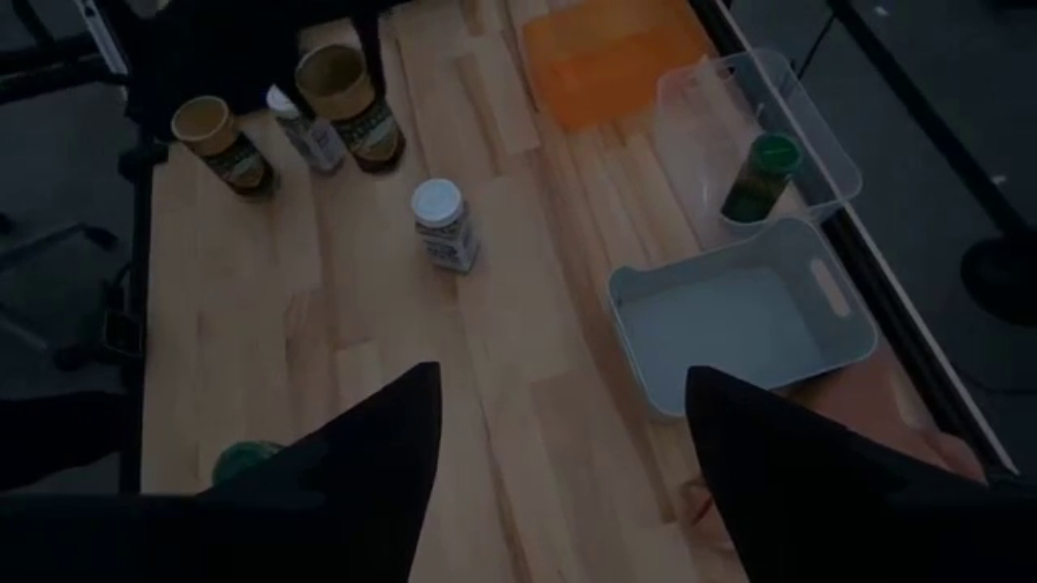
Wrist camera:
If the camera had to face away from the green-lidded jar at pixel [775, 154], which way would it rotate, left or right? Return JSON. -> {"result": "left"}
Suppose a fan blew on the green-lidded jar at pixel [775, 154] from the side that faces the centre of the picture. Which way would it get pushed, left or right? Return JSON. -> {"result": "right"}
